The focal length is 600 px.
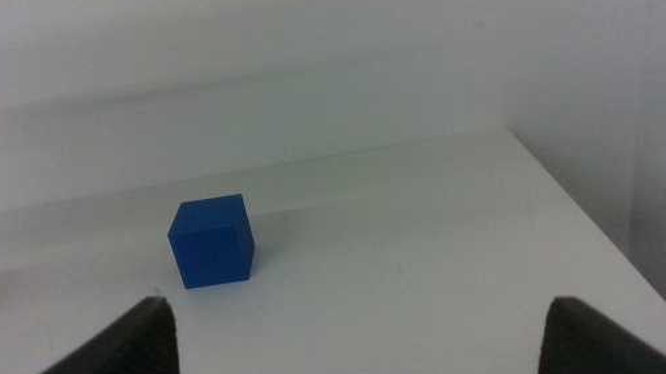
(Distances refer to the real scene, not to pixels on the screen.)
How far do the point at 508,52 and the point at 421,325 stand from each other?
0.352 metres

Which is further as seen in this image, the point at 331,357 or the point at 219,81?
the point at 219,81

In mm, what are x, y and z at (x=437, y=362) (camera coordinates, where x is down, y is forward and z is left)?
(107, 368, -63)

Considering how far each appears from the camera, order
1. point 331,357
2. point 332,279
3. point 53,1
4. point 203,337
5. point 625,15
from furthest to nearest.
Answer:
point 625,15 → point 53,1 → point 332,279 → point 203,337 → point 331,357

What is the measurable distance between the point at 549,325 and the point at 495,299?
0.311 m

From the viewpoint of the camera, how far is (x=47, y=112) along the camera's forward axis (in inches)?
24.65

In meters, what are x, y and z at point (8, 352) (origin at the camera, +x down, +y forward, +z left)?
(0.117, 0.426, 0.230)

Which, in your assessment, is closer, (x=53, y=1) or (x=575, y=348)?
(x=575, y=348)

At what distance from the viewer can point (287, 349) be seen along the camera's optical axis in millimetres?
393

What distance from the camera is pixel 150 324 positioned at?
10.2 centimetres

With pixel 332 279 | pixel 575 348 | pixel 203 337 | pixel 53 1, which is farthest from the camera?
pixel 53 1

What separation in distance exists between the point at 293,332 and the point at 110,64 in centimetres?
36.0

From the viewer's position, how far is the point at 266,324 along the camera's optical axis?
0.417 m

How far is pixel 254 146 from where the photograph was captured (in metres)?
0.660

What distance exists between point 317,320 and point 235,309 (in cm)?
6.4

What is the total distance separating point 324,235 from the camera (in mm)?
514

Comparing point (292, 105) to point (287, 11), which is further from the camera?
point (292, 105)

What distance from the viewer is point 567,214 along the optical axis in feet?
1.635

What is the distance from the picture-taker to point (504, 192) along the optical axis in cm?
54.1

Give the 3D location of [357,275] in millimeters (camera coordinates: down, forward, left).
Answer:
(67, 457, -19)

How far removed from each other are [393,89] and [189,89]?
0.215 m

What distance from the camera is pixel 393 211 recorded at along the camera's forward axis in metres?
0.536

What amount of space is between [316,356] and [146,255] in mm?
216
